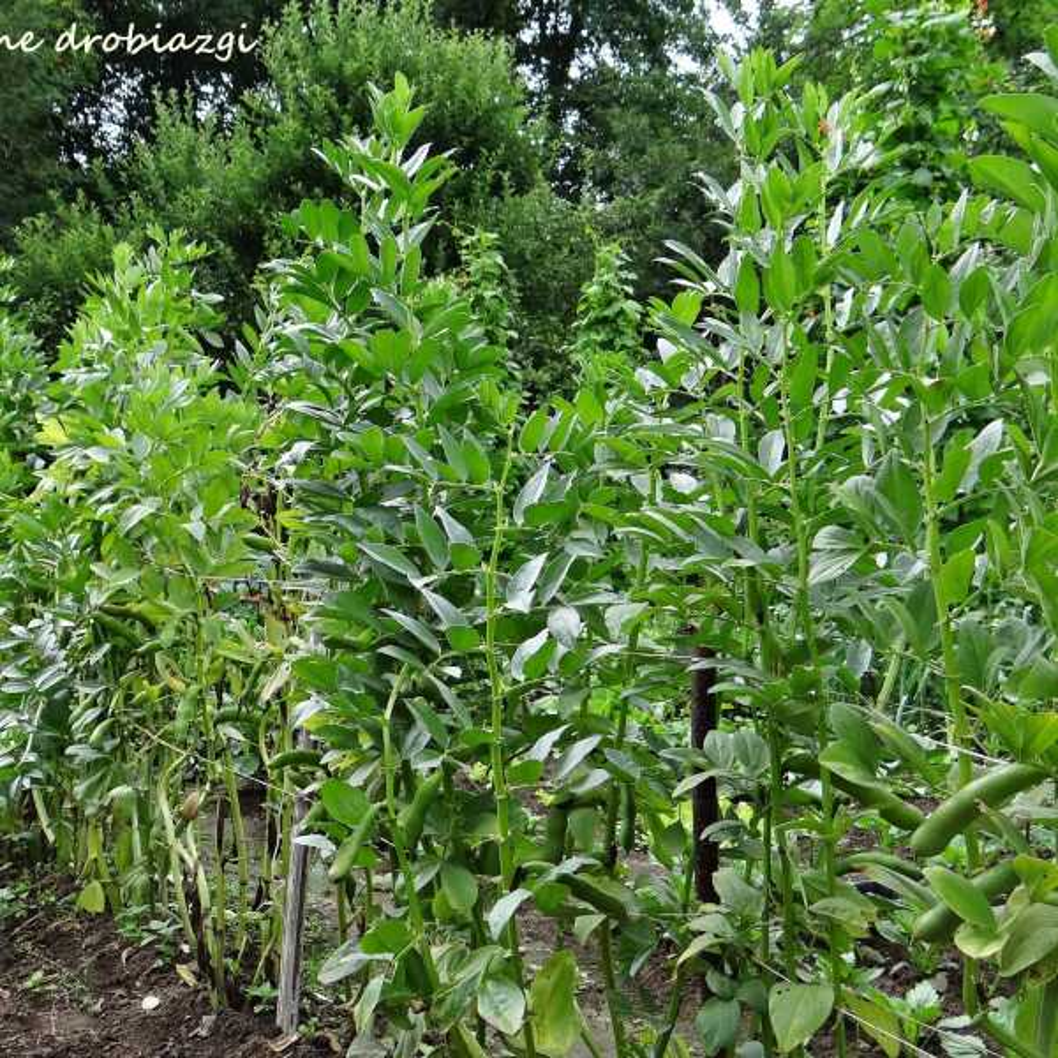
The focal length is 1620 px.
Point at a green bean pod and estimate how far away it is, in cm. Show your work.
Position in the image: (970, 804)
Edge pixels: (912, 847), (1030, 766)
Apparent size = √((1030 − 912)² + (847 − 766)²) = 143 px
True size ≈ 13.3 cm
Depth = focal length × true size / apparent size = 1620 × 13.3 / 143 = 150.7 cm
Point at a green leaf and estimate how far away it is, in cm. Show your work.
Position in the image: (797, 1013)
Edge pixels: (776, 1044), (822, 984)
Apparent size = √((822 − 776)² + (1044 − 984)²) = 76 px
True size ≈ 7.9 cm
Depth = focal length × true size / apparent size = 1620 × 7.9 / 76 = 168.4 cm
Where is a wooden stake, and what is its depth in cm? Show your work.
Position in the image: (293, 924)
Edge pixels: (286, 1034), (304, 730)
Apparent size = √((304 − 286)² + (1034 − 730)²) = 305 px
True size ≈ 50.8 cm
Depth = focal length × true size / apparent size = 1620 × 50.8 / 305 = 269.8 cm
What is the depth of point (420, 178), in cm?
231.6
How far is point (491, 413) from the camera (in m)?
2.247
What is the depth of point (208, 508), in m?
2.791
